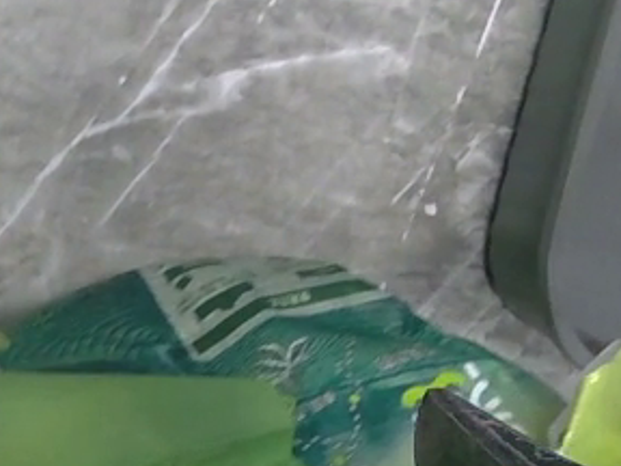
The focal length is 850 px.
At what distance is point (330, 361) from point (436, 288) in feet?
0.569

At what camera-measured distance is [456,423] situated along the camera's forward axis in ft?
0.415

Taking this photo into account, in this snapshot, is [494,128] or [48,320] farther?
[494,128]

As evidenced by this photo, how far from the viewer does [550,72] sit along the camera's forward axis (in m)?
0.418

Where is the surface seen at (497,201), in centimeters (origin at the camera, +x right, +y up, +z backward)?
(9.3, 1.5, -44.1)

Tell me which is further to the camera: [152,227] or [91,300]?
[152,227]

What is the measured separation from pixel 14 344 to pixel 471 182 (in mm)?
254

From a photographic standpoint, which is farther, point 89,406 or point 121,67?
point 121,67

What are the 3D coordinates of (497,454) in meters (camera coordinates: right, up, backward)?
(0.024, -0.028, -0.110)

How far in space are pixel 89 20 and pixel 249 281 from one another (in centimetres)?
12.6

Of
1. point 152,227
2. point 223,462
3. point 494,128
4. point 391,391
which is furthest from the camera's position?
point 494,128

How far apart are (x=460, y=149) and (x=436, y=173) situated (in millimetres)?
18

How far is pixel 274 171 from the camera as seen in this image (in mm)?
377

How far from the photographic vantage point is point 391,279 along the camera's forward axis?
0.415 m

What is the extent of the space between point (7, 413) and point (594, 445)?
164 millimetres

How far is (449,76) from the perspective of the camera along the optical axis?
418 mm

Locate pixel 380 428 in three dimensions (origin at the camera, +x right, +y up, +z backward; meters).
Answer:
(0.021, -0.058, -0.253)

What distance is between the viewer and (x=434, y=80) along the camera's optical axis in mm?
414

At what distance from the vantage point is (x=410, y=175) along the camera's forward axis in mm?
413

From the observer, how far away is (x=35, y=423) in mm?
195

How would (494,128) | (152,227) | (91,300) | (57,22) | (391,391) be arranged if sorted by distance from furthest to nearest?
(494,128) → (152,227) → (57,22) → (91,300) → (391,391)

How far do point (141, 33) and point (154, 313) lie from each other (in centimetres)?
12.3

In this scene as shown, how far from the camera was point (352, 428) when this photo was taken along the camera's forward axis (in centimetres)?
25.0
